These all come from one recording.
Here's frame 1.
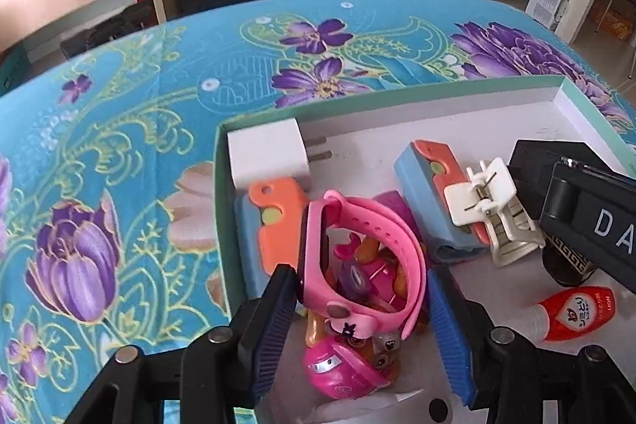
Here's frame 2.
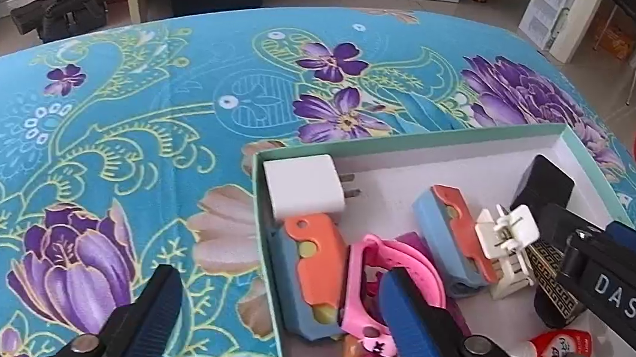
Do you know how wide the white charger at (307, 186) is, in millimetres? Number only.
42

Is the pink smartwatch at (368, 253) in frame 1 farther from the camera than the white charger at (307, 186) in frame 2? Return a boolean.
false

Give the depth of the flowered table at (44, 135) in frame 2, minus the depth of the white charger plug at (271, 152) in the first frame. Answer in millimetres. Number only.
76

